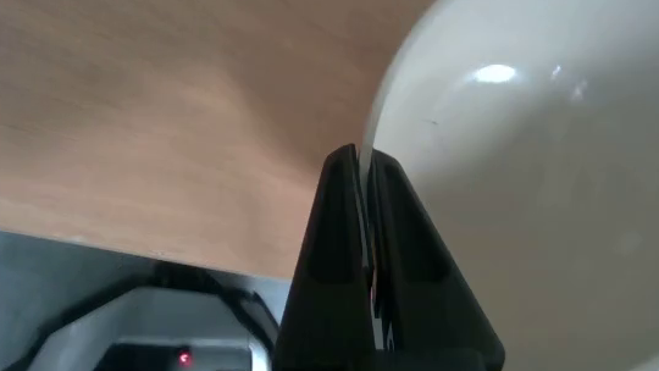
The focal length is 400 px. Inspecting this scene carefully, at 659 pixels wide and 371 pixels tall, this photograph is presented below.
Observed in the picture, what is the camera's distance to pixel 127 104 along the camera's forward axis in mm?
114

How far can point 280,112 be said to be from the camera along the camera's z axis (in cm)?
13.9

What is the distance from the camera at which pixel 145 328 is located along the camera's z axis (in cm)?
64.5

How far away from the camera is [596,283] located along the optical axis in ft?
0.58

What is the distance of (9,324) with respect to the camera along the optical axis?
737 millimetres

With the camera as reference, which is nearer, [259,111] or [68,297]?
[259,111]

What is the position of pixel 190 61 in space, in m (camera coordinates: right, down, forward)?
(-0.043, -0.038, 0.122)

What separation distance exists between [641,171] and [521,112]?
59 millimetres

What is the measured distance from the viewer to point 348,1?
0.15 metres

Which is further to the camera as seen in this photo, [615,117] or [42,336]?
[42,336]

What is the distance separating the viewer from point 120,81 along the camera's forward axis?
11.3 centimetres

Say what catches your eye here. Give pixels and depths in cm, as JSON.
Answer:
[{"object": "large bowl", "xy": [553, 165], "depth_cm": 19.2}]

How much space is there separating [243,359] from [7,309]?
0.45 meters

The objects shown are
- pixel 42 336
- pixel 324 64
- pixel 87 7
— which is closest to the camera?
pixel 87 7

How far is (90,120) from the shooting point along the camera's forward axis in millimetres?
112

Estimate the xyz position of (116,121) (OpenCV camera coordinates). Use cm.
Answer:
(-6.2, -1.9, 11.5)

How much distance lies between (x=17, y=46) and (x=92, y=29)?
0.71 inches

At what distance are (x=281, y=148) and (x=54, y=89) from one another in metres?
0.07
